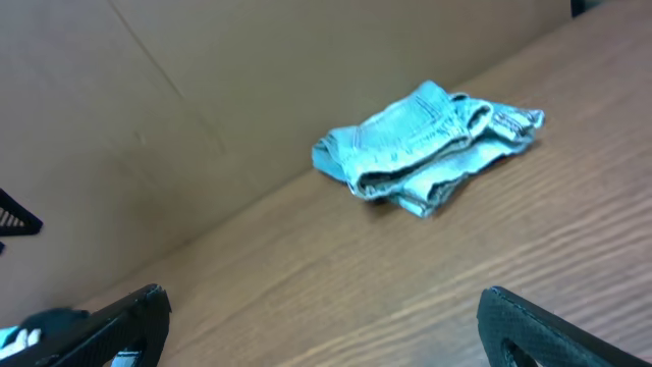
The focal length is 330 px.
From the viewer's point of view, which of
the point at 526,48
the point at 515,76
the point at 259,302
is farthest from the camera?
the point at 526,48

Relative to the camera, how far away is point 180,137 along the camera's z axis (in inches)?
22.07

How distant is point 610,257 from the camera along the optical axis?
0.232 metres

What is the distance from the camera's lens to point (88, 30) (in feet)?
1.519

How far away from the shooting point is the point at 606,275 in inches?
8.79

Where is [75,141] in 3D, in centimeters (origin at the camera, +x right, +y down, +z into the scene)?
(-40.0, -6.6, 53.0)

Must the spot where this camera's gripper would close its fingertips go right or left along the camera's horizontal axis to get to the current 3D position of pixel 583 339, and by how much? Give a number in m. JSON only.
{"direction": "right", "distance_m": 0.049}

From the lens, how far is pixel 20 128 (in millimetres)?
505

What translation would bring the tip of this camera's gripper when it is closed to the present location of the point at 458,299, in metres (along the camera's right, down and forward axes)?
(0.110, 0.060, 0.172)

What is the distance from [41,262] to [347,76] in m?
0.688

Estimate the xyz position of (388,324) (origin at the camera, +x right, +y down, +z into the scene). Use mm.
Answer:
(56, 122, 282)

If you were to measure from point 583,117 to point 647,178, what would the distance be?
0.119m

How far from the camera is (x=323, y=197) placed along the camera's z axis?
20.60 inches

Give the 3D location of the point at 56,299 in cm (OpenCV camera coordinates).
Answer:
(-56.8, 24.9, 69.7)

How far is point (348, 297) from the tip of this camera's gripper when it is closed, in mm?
250

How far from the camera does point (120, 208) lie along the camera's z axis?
0.607m

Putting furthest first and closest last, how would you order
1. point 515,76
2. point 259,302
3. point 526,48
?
1. point 526,48
2. point 515,76
3. point 259,302

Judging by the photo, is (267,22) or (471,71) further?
(471,71)

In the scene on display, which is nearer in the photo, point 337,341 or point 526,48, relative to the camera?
point 337,341

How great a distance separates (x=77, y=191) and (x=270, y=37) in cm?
42.8

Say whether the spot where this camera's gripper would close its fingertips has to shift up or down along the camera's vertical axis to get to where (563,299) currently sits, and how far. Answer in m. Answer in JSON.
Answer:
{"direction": "down", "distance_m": 0.046}

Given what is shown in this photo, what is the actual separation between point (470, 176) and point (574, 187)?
10.2cm

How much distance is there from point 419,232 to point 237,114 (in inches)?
14.39

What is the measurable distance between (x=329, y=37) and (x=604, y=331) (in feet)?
1.608

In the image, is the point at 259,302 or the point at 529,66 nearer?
the point at 259,302

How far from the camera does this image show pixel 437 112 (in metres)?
0.448

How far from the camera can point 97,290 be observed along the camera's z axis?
700 mm
